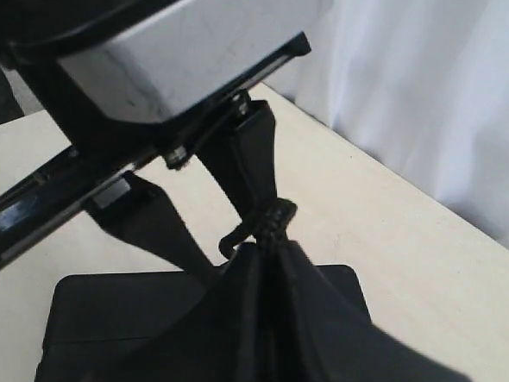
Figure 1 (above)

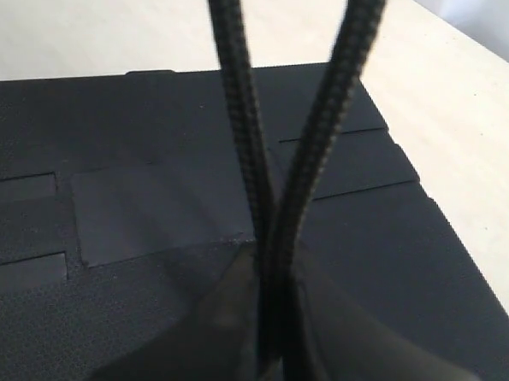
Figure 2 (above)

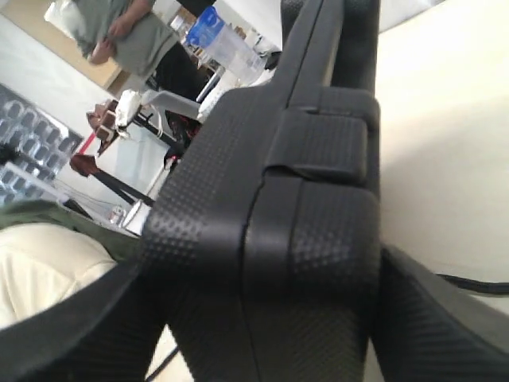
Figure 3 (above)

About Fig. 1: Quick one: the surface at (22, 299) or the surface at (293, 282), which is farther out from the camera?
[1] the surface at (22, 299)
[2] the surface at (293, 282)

[1]

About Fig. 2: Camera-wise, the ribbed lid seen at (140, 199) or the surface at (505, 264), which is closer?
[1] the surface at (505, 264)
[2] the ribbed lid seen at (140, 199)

[2]

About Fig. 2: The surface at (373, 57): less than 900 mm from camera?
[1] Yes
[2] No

[1]

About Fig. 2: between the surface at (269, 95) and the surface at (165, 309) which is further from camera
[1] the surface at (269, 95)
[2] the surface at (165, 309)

[1]

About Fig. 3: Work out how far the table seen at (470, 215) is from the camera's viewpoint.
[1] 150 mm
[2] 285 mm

[2]

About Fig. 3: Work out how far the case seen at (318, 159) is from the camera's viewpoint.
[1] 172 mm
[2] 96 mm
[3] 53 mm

[2]

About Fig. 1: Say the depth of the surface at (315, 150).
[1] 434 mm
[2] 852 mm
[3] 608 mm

[3]

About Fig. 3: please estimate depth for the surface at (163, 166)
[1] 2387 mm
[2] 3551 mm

[2]

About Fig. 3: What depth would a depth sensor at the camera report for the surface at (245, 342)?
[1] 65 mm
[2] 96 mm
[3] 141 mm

[2]

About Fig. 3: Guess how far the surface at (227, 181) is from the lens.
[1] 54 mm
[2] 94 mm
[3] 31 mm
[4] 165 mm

[2]

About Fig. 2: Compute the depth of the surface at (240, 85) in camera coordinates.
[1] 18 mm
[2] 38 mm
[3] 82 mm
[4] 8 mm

[3]

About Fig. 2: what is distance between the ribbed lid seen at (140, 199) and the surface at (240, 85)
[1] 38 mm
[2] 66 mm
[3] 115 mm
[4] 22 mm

[3]

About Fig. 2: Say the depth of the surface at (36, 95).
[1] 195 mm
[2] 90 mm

[1]

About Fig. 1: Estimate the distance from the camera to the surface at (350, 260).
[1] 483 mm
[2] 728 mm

[1]

